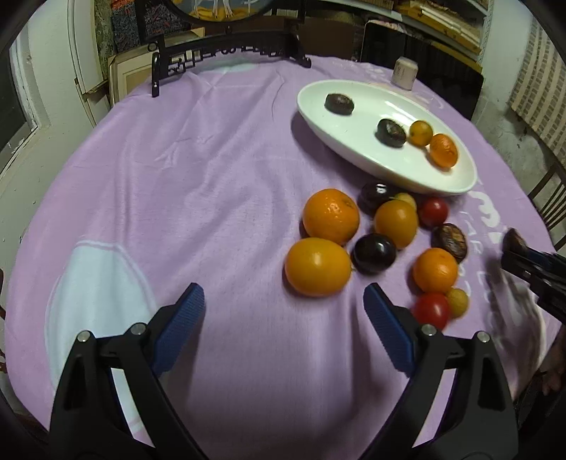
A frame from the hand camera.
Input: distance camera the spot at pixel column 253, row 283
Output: approximately 13.5 cm
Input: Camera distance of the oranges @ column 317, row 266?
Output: approximately 11.7 cm
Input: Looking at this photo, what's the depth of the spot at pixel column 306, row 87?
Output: approximately 24.9 cm
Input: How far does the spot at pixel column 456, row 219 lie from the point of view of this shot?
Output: approximately 18.2 cm
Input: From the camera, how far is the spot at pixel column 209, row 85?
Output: approximately 32.6 cm
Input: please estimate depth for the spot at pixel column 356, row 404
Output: approximately 9.1 cm
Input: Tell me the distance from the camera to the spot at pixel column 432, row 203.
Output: approximately 16.0 cm
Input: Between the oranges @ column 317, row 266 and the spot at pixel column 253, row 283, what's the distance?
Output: approximately 4.4 cm
